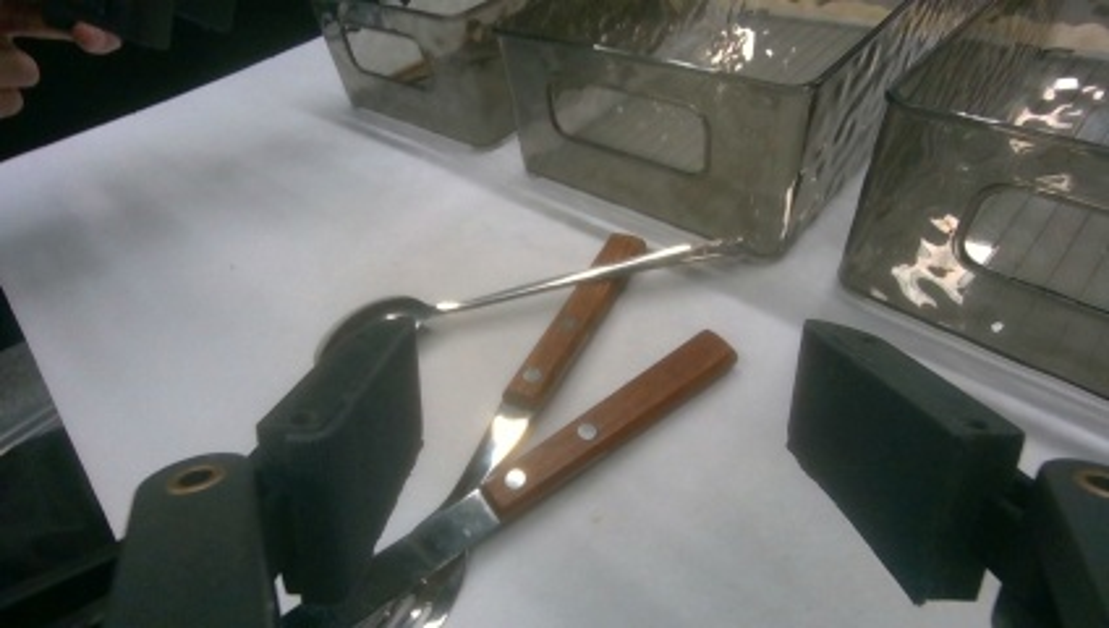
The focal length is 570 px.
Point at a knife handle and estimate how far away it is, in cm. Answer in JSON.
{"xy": [529, 477], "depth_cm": 17.1}
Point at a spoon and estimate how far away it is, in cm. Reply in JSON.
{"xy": [595, 273], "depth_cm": 23.0}
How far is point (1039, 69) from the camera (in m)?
0.322
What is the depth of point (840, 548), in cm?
15.8
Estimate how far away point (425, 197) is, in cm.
31.2
